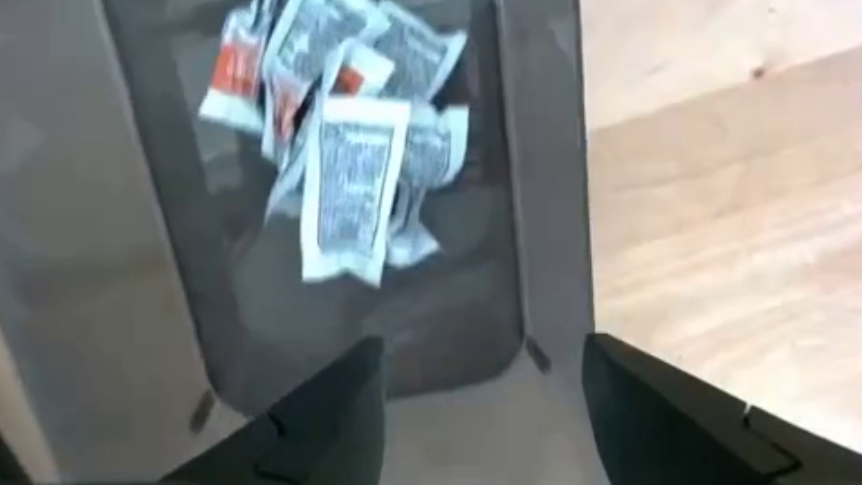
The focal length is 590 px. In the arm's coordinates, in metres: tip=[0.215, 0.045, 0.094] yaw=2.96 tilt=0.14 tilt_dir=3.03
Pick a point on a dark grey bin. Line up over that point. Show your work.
Dark grey bin: pixel (540, 193)
Where the gripper would land: (418, 216)
Error right in the image ≈ 0.044 m
Error up in the image ≈ 0.005 m
Image right, in the arm's axes = (cos(yaw), sin(yaw)) = (cos(2.96), sin(2.96)) = (-0.984, 0.181)
Image up, in the arm's axes = (-sin(yaw), cos(yaw)) = (-0.181, -0.984)
Move = error right * image right + error up * image up = 0.044 * (-0.984, 0.181) + 0.005 * (-0.181, -0.984) = (-0.044, 0.003) m
Target = tip + move = (0.215, 0.045) + (-0.044, 0.003) = (0.171, 0.048) m
Length of the move = sqrt((-0.044)^2 + 0.003^2) = 0.044 m
Lined up already (within 0.02 m)? 0.044 >= 0.02, so no
